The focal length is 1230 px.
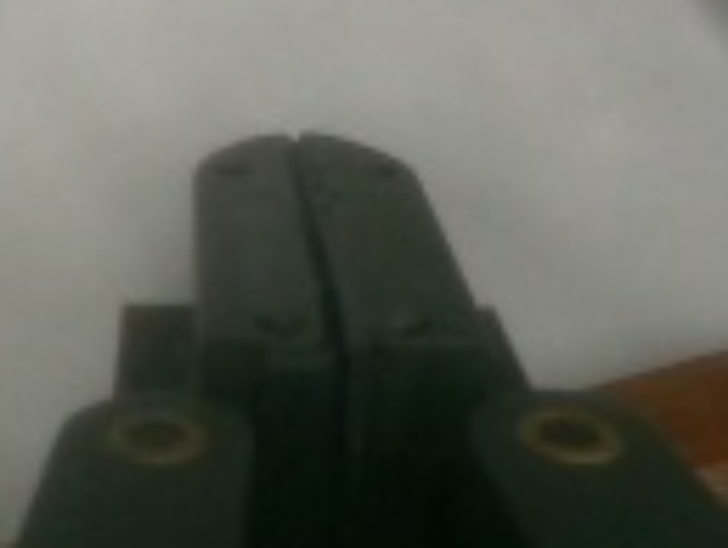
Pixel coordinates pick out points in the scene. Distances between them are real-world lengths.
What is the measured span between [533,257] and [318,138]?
0.023 meters

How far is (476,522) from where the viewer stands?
2.79 inches

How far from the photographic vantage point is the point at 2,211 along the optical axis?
0.112m

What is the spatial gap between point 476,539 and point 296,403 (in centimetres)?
1.3

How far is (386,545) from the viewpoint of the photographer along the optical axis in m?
0.078

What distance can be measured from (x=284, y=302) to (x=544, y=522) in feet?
0.073

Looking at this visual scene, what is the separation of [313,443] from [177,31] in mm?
53

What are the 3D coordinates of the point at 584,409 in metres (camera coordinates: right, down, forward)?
(0.013, 0.008, 0.076)

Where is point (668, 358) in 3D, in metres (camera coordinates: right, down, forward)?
(0.027, 0.007, 0.118)

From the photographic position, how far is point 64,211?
11.3 cm

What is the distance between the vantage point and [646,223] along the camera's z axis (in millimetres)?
118

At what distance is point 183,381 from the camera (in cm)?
8.0

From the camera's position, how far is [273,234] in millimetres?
85

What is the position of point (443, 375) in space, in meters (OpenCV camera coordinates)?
(0.004, 0.006, 0.076)

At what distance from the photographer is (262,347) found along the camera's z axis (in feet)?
0.248

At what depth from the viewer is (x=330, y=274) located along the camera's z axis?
0.268ft
